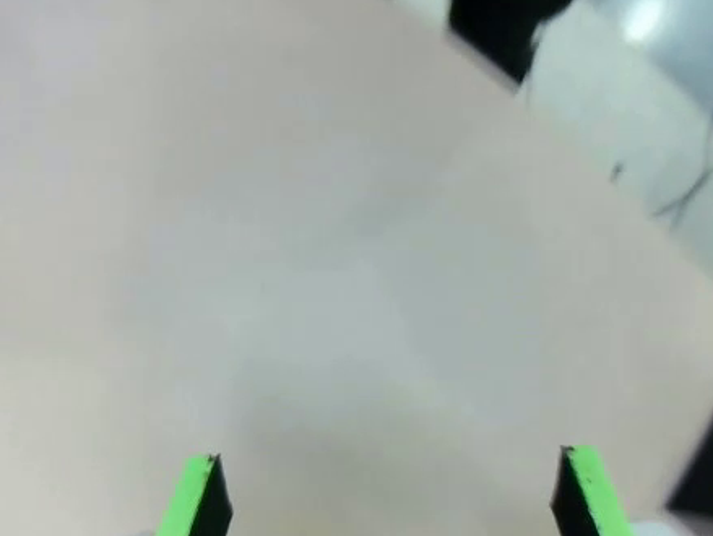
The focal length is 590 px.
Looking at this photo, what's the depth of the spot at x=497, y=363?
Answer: around 34.4 cm
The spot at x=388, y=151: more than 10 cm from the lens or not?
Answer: yes
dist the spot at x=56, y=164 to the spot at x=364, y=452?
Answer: around 25.4 cm
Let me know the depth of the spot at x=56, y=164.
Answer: around 33.0 cm
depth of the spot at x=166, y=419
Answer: around 31.0 cm
